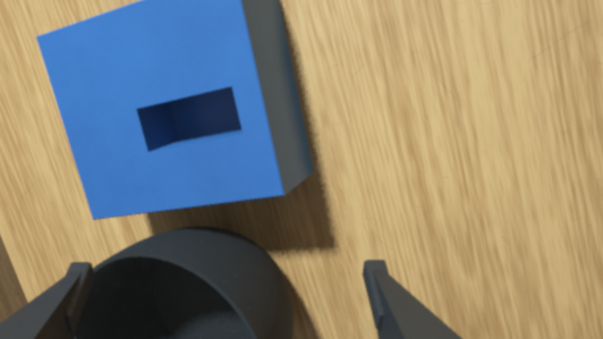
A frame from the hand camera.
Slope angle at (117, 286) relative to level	83°
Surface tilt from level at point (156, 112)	90°
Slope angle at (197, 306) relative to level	0°
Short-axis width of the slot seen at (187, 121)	2.0 cm
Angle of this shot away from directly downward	23°
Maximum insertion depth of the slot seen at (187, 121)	2.8 cm
